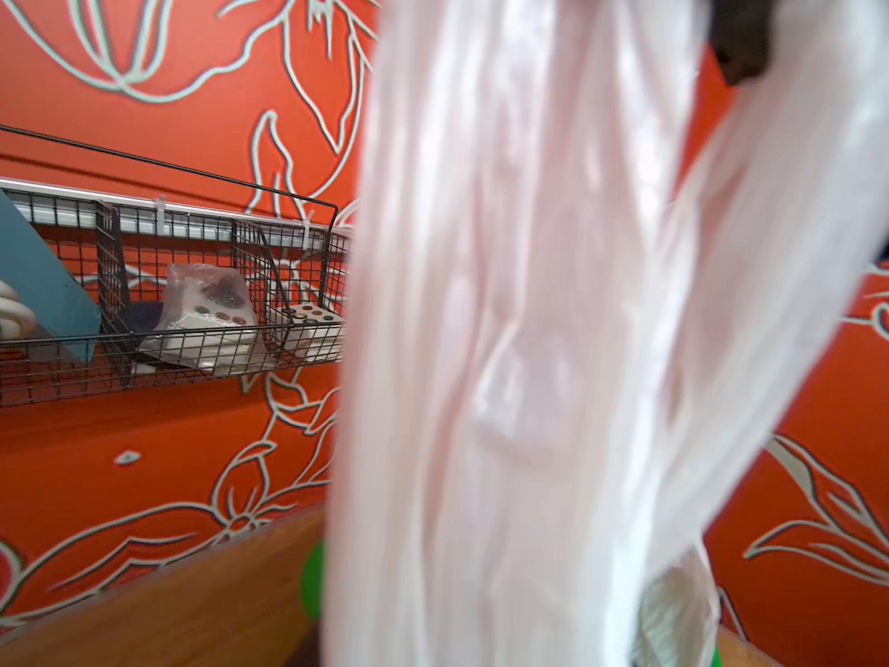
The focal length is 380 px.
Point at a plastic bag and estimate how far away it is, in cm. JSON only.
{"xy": [205, 297], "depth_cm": 33.2}
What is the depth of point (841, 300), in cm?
6.1
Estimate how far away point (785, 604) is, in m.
0.515
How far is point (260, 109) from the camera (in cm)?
42.1
